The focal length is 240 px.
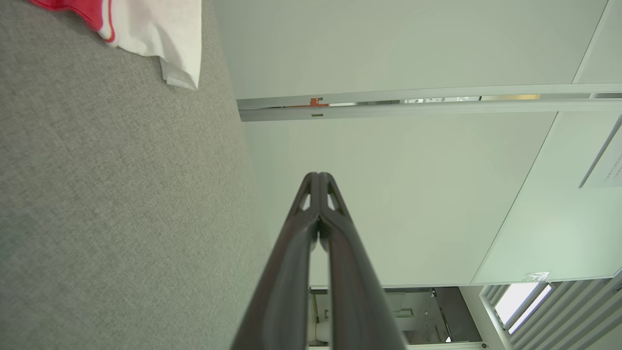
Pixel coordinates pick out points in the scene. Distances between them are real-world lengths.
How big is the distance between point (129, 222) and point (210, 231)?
0.383 feet

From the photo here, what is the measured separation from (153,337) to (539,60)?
0.959m

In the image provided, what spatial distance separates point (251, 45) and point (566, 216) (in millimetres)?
1275

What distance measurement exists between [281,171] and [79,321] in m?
0.714

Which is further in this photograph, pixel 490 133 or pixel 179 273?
pixel 490 133

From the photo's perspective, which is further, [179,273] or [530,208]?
[530,208]

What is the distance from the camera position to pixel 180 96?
0.229 meters

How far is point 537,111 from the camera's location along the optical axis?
0.679 metres

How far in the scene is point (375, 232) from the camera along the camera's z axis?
97.7cm

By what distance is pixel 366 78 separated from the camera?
26.10 inches

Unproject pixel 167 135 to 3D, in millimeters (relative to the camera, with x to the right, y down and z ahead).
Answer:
(-127, -28, 210)

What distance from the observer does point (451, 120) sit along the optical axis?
71.0cm

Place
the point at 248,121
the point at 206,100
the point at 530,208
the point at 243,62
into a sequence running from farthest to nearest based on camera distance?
the point at 530,208 → the point at 248,121 → the point at 243,62 → the point at 206,100

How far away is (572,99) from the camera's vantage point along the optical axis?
647mm

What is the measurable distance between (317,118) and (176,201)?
1.851 ft

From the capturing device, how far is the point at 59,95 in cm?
12.4

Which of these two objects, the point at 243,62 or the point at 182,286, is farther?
the point at 243,62

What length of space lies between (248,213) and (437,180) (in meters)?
0.694

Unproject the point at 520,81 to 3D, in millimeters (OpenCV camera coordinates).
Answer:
(594, -240, 643)

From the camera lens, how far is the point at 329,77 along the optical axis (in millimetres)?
665

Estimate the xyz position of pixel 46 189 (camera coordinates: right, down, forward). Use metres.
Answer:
(-0.139, 0.012, 0.118)

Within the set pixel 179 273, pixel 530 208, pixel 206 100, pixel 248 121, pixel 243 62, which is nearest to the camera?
pixel 179 273

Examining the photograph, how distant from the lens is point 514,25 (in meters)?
0.569
